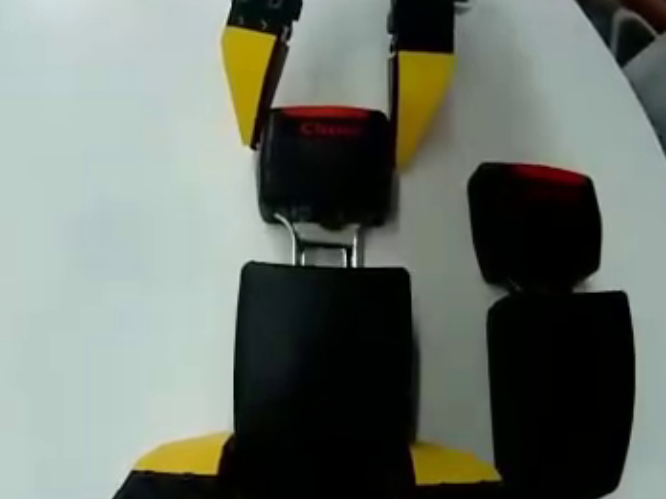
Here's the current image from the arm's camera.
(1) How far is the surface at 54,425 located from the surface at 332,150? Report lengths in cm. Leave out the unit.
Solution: 15.6
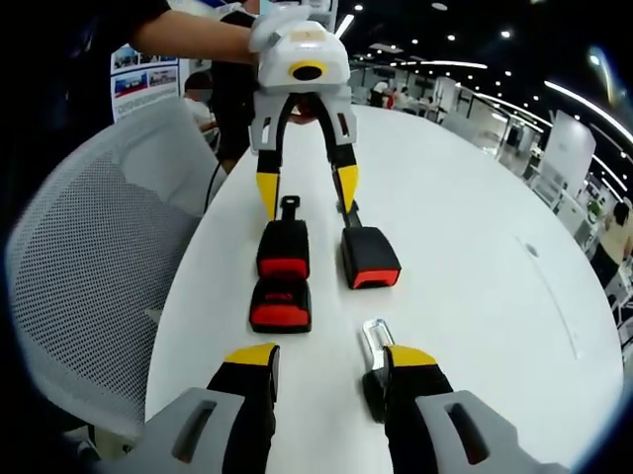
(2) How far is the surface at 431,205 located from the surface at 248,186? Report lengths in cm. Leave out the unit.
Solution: 32.2
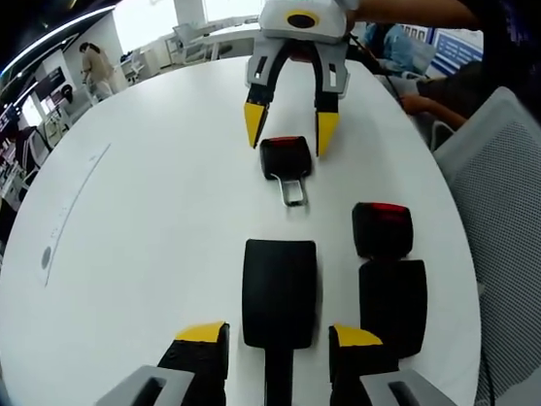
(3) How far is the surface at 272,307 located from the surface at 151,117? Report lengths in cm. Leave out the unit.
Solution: 42.0
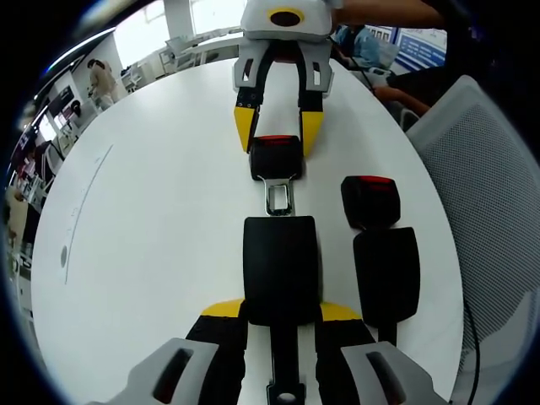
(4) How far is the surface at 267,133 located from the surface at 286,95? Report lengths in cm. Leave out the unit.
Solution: 11.6
